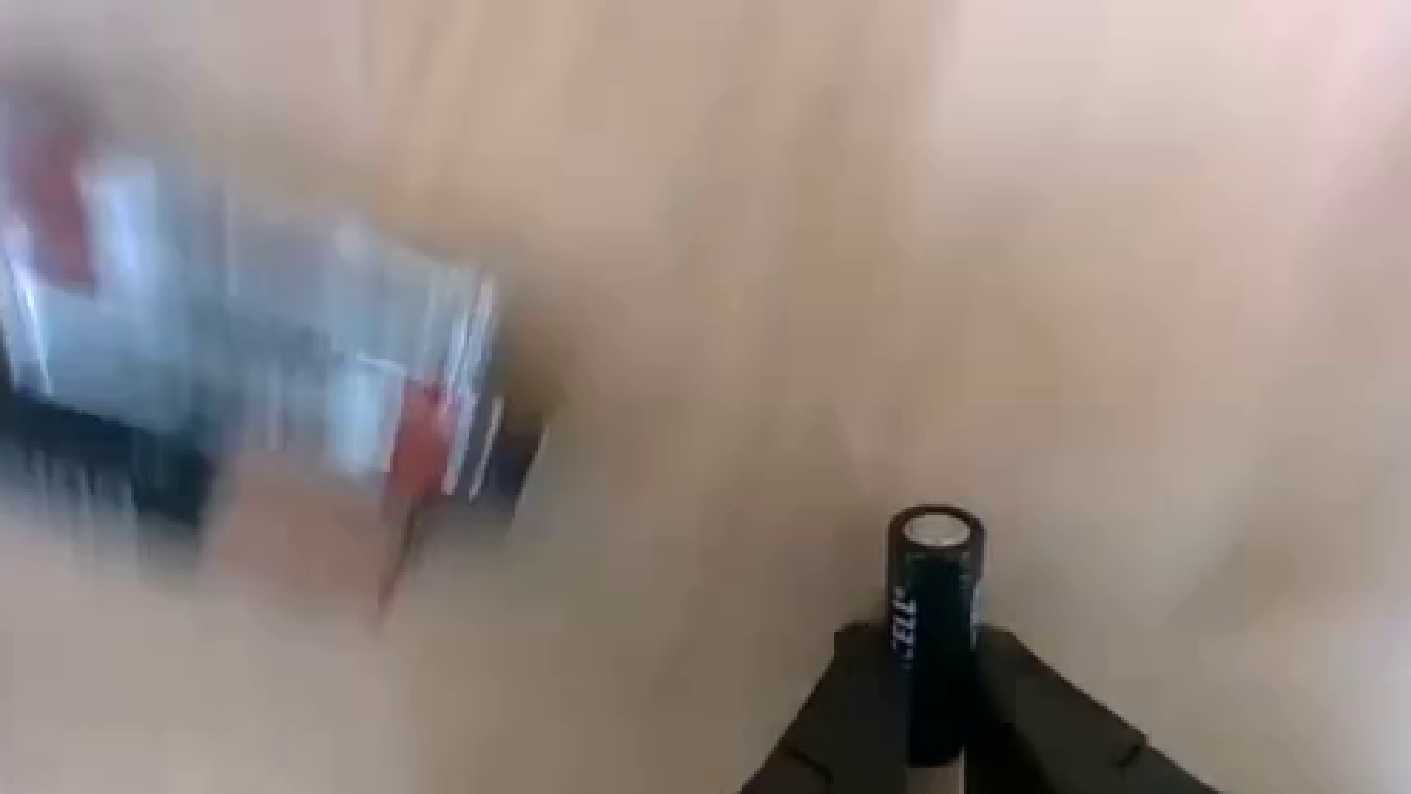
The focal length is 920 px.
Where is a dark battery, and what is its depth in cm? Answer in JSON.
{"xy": [937, 533], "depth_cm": 9.7}
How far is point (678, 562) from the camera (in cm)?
10.6
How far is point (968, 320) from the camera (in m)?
0.10
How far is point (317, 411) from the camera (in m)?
0.09
